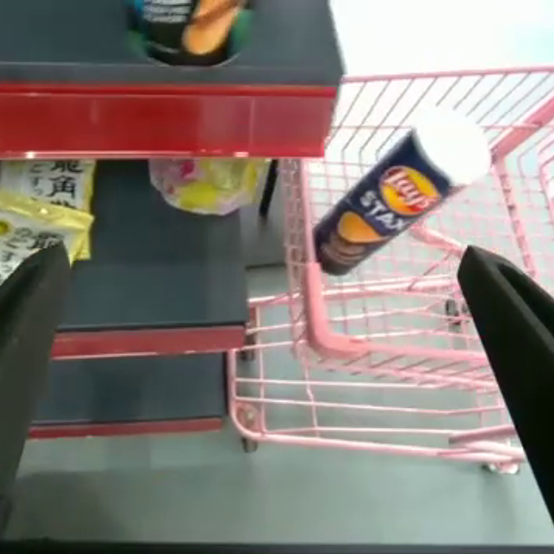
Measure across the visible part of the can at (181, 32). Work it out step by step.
True size ≈ 4.2 cm
Edge pixels: (140, 32), (231, 32)
Size in pixels = 231 − 140 = 91 px
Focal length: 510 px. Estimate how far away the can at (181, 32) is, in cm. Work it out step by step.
Depth = focal length × true size ÷ size in pixels = 510 × 4.2 ÷ 91 = 23.5 cm
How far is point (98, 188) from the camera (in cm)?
69.8
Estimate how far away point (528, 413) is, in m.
0.09
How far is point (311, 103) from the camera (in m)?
0.26
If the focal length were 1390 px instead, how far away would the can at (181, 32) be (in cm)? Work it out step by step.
Depth = focal length × true size ÷ size in pixels = 1390 × 4.2 ÷ 91 = 64.2 cm
